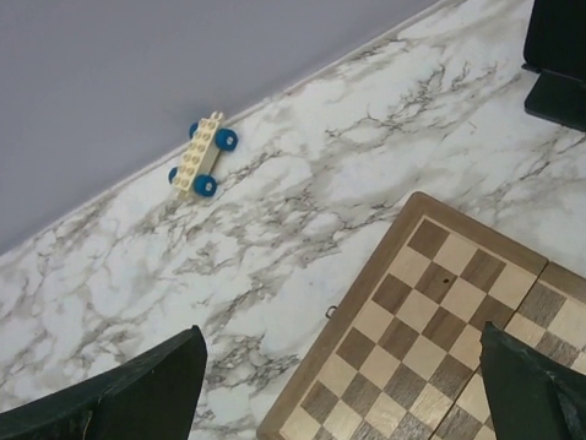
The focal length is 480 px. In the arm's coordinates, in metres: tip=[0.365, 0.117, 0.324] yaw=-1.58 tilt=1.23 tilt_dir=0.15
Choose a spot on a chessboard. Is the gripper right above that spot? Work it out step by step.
Chessboard: pixel (378, 422)
Where the gripper would land: (505, 402)
Gap right in the image ≈ -0.107 m
Gap up in the image ≈ -0.014 m
Image right, in the arm's axes = (cos(yaw), sin(yaw)) = (cos(-1.58), sin(-1.58)) = (-0.009, -1.000)
Image up, in the arm's axes = (-sin(yaw), cos(yaw)) = (1.000, -0.009)
Move = gap right * image right + gap up * image up = -0.107 * (-0.009, -1.000) + (-0.014) * (1.000, -0.009) = (-0.013, 0.107) m
New position = tip + move = (0.365, 0.117) + (-0.013, 0.107) = (0.352, 0.224) m
Length of the move = sqrt((-0.013)^2 + 0.107^2) = 0.108 m
Lined up (within 0.02 m)? 0.108 >= 0.02, so no
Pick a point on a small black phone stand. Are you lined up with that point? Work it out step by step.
Small black phone stand: pixel (571, 103)
Where the gripper would land: (505, 402)
Gap right in the image ≈ 0.093 m
Gap up in the image ≈ 0.263 m
Image right, in the arm's axes = (cos(yaw), sin(yaw)) = (cos(-1.58), sin(-1.58)) = (-0.009, -1.000)
Image up, in the arm's axes = (-sin(yaw), cos(yaw)) = (1.000, -0.009)
Move = gap right * image right + gap up * image up = 0.093 * (-0.009, -1.000) + 0.263 * (1.000, -0.009) = (0.262, -0.095) m
New position = tip + move = (0.365, 0.117) + (0.262, -0.095) = (0.627, 0.022) m
Length of the move = sqrt(0.262^2 + (-0.095)^2) = 0.279 m
Lined up (within 0.02 m)? 0.279 >= 0.02, so no
